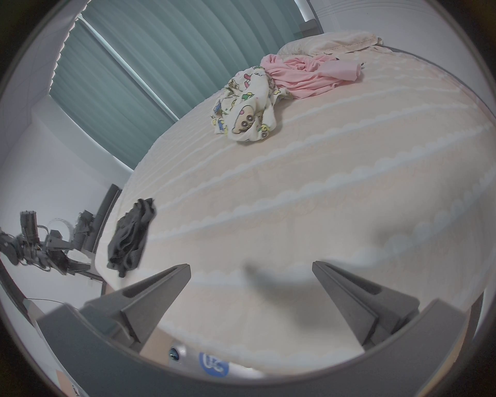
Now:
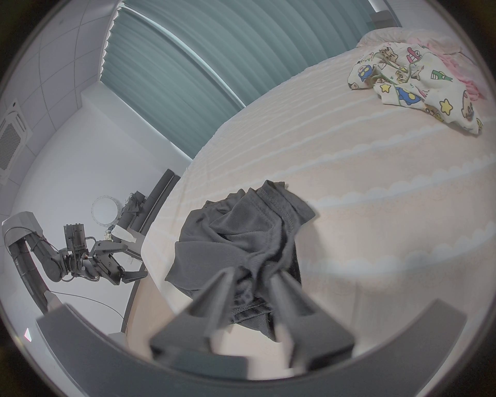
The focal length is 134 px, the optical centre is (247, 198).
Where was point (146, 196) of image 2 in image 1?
[94, 214]
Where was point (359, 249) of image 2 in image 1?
[159, 227]
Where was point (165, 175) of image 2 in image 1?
[110, 190]
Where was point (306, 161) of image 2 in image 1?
[165, 183]
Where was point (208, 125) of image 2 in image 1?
[147, 138]
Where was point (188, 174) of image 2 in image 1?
[125, 191]
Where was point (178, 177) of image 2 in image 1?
[121, 191]
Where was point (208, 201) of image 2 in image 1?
[126, 213]
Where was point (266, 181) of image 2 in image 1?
[140, 199]
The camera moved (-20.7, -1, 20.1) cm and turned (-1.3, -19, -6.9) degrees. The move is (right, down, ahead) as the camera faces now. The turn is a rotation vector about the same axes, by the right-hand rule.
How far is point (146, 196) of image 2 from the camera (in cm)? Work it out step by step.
In image 1: (94, 214)
Lens distortion: too large to triangulate
Depth by eye: about 199.6 cm
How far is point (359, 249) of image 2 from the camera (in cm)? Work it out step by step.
In image 1: (159, 227)
Lens distortion: too large to triangulate
Depth by eye: about 9.9 cm
